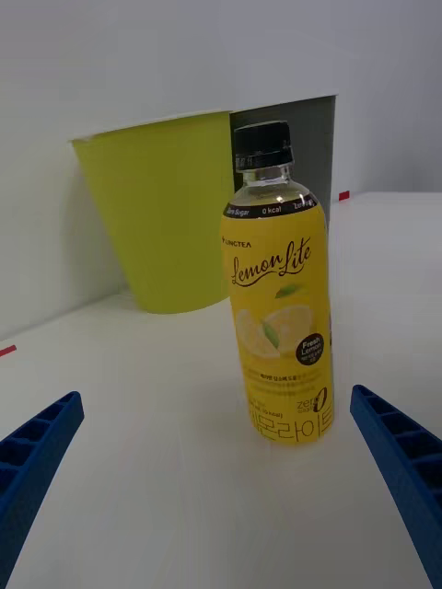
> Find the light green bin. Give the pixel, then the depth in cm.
column 161, row 207, 41.1cm
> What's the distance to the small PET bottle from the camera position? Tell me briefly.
I'd estimate 20.6cm.
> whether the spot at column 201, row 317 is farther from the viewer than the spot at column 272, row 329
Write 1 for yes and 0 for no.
1
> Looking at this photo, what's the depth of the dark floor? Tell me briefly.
I can't see the dark floor here.
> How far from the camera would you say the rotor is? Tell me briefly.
I can't spot any rotor.
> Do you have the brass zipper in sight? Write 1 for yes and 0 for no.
0
